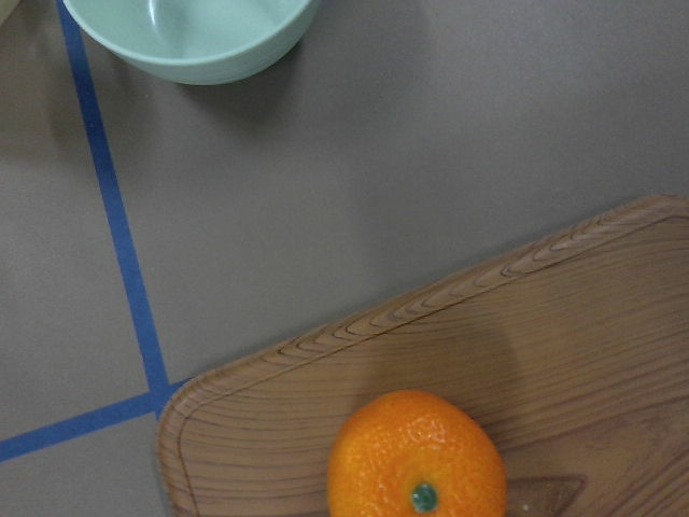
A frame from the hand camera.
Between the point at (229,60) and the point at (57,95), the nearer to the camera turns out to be the point at (229,60).
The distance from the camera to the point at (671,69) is 27.7 cm.
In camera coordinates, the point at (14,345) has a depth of 25.9 cm.
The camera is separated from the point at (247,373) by 24.1 cm.
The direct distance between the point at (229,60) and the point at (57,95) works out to 12.8 cm.
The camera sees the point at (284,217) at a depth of 26.7 cm.
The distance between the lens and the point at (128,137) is 28.0 cm.
